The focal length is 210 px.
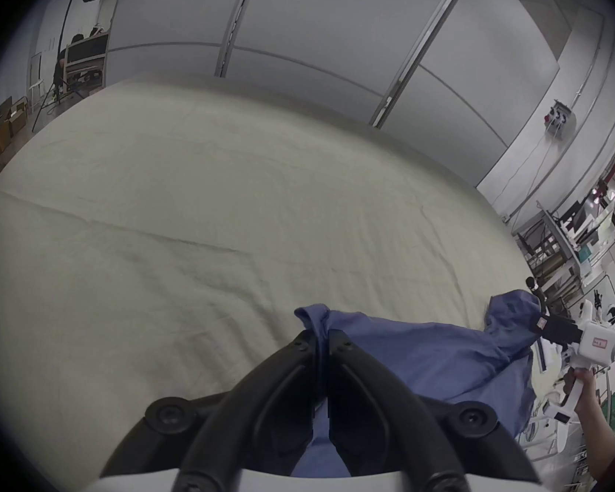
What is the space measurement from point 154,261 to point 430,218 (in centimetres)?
52.8

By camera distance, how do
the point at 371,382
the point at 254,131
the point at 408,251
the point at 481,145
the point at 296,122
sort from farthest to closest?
the point at 481,145 > the point at 296,122 > the point at 254,131 > the point at 408,251 > the point at 371,382

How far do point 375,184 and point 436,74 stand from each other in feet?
3.83

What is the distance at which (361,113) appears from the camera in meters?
1.10

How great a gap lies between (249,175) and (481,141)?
1.80m

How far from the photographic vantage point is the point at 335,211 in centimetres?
32.6

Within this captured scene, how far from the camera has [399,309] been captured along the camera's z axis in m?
0.26

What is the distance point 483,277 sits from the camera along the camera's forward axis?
397 mm

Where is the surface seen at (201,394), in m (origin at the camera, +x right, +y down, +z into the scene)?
(-0.091, 0.124, 0.135)

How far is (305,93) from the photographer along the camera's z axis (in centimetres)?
101.6

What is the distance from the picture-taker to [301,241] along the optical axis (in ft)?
0.88

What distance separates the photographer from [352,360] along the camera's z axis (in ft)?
0.26

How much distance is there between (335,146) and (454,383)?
531 millimetres

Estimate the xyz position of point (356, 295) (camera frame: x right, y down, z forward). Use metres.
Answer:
(0.059, 0.061, 0.248)

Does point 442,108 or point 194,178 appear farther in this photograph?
point 442,108

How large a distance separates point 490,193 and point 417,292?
2.56 meters

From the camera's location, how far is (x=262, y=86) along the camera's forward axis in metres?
0.97

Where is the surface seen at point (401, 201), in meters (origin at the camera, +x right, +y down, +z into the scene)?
(0.208, -0.099, 0.430)

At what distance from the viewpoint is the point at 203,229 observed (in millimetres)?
227

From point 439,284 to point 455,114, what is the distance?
1.42 metres

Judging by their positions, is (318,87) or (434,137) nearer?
(318,87)

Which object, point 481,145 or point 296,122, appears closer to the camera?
point 296,122

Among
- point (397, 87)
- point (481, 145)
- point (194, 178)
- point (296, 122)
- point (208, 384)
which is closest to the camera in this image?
point (208, 384)
